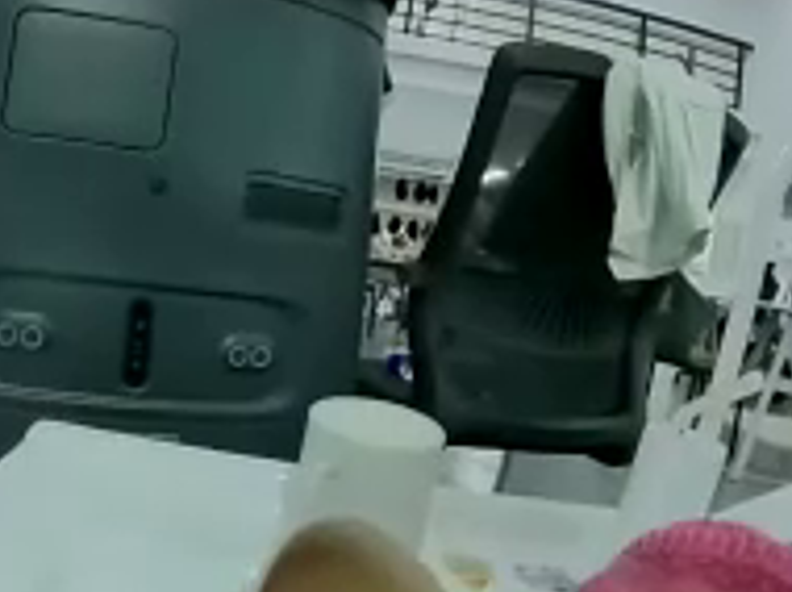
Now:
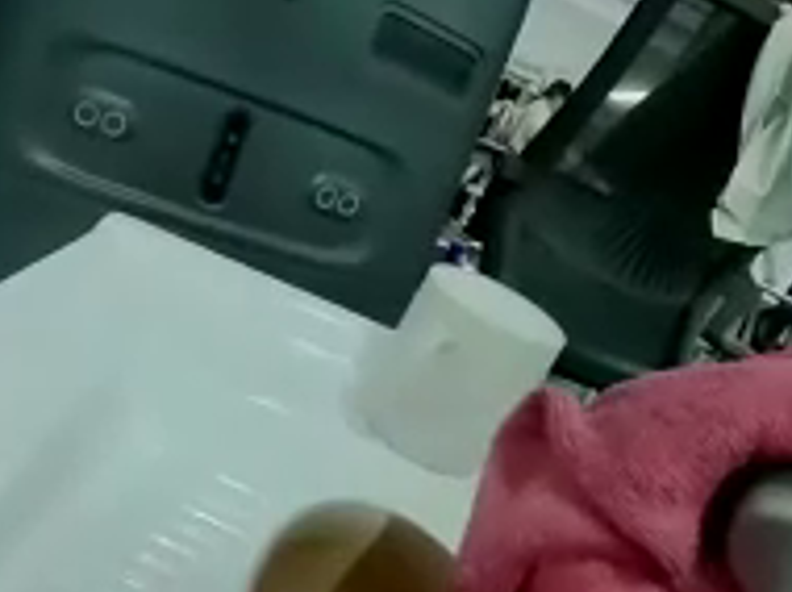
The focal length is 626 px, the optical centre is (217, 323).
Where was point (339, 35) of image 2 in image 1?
[212, 212]
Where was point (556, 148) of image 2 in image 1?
[451, 244]
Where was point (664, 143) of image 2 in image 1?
[551, 208]
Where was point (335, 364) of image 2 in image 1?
[260, 505]
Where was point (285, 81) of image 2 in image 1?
[174, 264]
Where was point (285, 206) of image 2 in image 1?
[202, 372]
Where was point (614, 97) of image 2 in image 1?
[488, 182]
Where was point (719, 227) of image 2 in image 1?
[619, 270]
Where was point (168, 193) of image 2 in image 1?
[94, 387]
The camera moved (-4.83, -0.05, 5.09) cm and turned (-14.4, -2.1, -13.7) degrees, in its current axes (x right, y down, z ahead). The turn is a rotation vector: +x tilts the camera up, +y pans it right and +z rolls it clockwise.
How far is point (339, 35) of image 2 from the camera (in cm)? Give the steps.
Match in image 1: (212, 212)
Lens distortion: too large to triangulate
Estimated depth: about 53.1 cm
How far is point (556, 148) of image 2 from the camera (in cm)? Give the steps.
Match in image 1: (451, 244)
Lens distortion: too large to triangulate
Estimated depth: about 81.9 cm
